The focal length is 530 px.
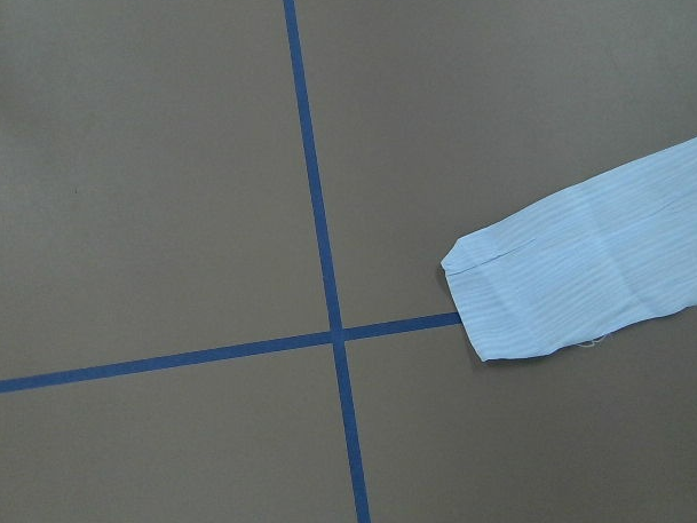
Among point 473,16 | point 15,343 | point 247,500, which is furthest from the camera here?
point 473,16

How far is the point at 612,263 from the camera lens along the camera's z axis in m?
0.44

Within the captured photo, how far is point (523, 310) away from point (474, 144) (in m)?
0.15

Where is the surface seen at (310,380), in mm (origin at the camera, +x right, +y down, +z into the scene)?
(-31, 97, 432)

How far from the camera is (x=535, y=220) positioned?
17.63 inches

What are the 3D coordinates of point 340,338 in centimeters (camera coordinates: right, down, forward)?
(-0.7, 6.3, 43.7)

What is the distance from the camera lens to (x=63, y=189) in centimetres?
46.9

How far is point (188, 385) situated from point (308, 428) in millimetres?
104

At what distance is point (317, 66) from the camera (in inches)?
19.01

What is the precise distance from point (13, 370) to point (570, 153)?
506 millimetres

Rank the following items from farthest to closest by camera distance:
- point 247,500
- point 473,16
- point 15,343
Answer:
point 473,16
point 15,343
point 247,500

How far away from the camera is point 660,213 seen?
44.7 cm

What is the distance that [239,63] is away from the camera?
486 millimetres

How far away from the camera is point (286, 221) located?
1.498ft

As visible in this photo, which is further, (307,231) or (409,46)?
(409,46)

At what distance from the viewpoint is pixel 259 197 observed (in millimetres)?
462

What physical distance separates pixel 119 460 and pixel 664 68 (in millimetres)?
572

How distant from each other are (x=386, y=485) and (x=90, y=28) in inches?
19.14

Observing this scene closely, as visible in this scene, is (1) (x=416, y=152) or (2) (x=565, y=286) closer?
(2) (x=565, y=286)

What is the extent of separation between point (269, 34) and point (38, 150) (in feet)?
0.77

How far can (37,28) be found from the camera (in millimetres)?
500

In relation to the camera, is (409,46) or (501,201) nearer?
(501,201)

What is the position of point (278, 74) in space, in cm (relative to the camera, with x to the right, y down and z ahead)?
(-6.3, -16.9, 48.3)
